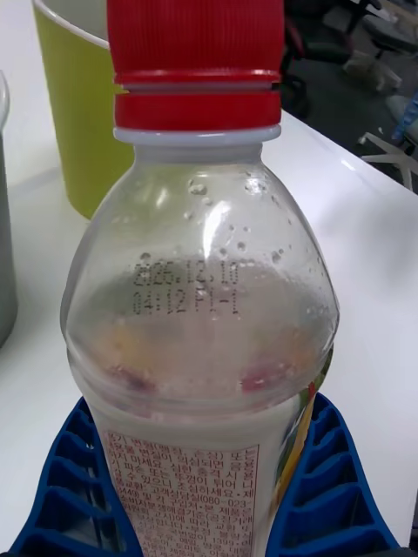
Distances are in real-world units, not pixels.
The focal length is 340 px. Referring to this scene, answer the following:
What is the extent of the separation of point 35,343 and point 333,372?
13.42 inches

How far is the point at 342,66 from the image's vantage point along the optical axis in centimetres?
345.4

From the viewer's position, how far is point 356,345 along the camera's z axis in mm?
453

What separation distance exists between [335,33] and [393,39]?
111.5 cm

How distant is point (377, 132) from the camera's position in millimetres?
2838

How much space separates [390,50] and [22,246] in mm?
4016

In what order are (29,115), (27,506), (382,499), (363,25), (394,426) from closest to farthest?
1. (27,506)
2. (382,499)
3. (394,426)
4. (29,115)
5. (363,25)

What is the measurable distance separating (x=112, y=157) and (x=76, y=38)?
108mm

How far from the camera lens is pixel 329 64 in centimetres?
344.3

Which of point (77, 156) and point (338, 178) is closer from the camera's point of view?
point (77, 156)

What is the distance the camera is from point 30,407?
0.309 meters

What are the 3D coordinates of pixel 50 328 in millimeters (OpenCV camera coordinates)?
(-163, 50, 355)

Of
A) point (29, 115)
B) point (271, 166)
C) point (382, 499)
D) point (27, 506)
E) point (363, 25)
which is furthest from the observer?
point (363, 25)

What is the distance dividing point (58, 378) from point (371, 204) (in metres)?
0.615

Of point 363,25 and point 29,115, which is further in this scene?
point 363,25

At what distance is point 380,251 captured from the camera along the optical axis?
583 mm

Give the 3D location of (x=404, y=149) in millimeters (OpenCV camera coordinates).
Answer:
(1517, -1012, 2616)

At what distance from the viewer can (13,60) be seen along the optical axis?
59.7cm

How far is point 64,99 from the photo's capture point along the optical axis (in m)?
0.318

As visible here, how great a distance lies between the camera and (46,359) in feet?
1.105

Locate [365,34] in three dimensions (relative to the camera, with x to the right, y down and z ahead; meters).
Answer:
(1.510, -2.360, 3.248)

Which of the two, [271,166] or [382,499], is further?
[271,166]

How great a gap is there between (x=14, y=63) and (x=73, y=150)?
38.9 centimetres
